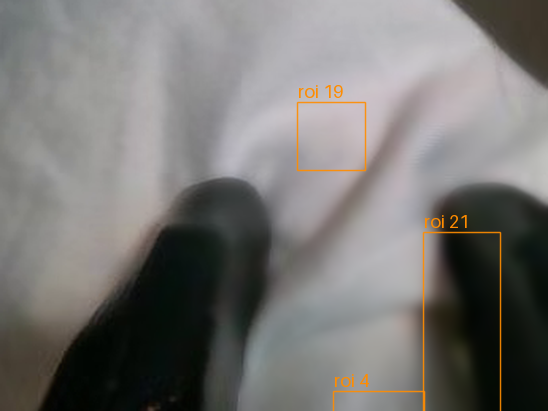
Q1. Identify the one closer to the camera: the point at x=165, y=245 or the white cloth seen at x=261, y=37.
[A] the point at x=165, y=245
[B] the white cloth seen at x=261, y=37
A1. A

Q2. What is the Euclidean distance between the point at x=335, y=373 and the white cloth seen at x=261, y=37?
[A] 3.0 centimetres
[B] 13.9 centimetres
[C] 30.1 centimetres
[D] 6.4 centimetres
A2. D

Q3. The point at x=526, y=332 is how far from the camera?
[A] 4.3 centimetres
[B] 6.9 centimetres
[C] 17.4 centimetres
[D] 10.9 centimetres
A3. B

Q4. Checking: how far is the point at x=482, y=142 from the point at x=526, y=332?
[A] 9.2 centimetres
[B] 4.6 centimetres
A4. B

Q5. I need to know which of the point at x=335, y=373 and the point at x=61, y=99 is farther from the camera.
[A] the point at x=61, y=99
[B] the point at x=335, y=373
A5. A

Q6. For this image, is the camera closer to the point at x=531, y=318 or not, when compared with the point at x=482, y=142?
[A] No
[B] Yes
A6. B

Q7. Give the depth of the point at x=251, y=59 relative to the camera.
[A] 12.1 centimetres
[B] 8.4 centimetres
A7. A

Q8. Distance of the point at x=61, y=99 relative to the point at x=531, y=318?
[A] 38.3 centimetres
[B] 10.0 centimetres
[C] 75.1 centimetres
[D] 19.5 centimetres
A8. B

